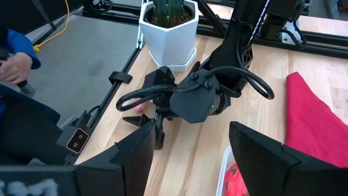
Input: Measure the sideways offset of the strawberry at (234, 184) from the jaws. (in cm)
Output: Something like 8.6 cm to the right.
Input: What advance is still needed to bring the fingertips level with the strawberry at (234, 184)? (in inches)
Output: About 4.8 in along the axis.
